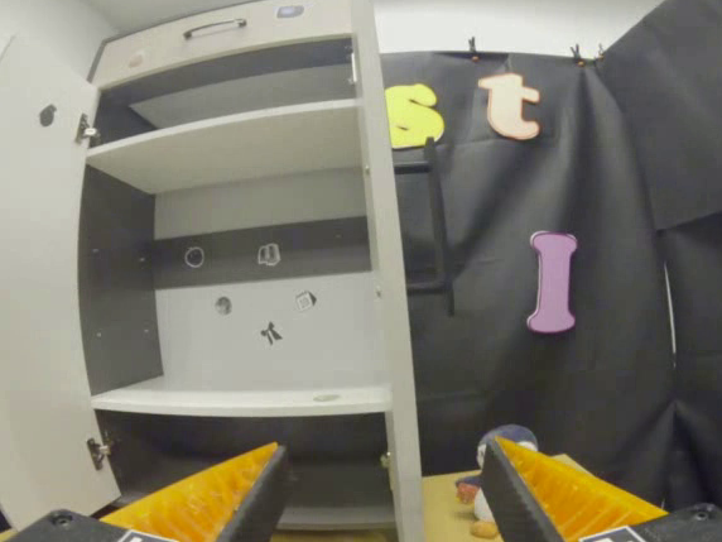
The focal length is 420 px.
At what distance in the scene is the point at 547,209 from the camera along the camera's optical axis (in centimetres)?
104.0

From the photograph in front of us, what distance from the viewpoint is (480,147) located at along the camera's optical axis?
42.73 inches

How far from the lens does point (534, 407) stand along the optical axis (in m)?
1.020

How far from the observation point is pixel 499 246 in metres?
1.055

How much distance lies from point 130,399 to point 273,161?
55.1 cm

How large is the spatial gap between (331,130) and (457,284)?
615 mm

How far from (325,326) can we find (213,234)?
0.335 meters

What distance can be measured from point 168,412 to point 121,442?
0.538ft

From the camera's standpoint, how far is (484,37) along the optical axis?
3.933 feet

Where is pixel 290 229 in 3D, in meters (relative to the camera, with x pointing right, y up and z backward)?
(-0.148, 0.100, -0.840)

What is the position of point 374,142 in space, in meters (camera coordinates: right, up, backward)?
(0.009, 0.102, -0.269)

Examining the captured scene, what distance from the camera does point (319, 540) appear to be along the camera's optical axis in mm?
574

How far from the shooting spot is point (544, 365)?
102.3cm

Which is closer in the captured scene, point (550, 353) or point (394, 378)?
point (394, 378)

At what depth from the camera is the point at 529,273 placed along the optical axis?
40.95 inches

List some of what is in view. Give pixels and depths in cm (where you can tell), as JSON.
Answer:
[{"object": "grey cabinet", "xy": [248, 145], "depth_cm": 65.6}, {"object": "black bar handle", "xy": [438, 228]}, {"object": "plush toy", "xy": [476, 498]}]

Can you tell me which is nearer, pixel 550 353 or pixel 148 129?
pixel 148 129

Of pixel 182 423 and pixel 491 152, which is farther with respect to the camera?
pixel 491 152
